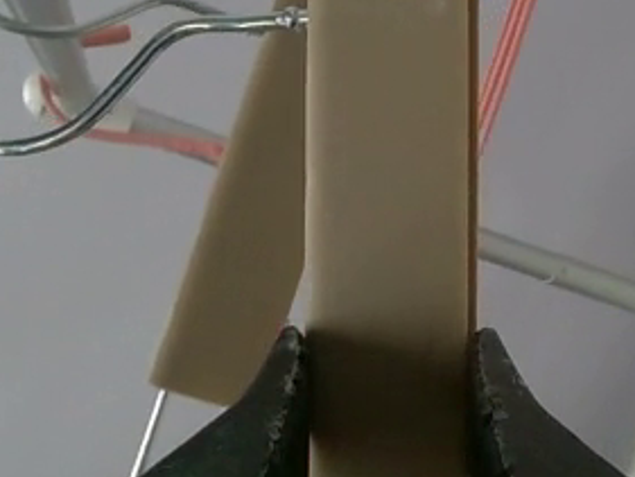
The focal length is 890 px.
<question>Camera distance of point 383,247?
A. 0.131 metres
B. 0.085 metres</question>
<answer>A. 0.131 metres</answer>
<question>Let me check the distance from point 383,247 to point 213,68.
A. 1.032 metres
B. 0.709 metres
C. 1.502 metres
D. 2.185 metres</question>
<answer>B. 0.709 metres</answer>
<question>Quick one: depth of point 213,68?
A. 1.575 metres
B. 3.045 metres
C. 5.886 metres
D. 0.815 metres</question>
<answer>D. 0.815 metres</answer>
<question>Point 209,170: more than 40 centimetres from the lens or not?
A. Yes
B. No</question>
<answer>A. Yes</answer>
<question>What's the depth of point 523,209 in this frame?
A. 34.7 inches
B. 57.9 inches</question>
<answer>A. 34.7 inches</answer>
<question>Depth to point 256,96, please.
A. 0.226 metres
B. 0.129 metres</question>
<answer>A. 0.226 metres</answer>
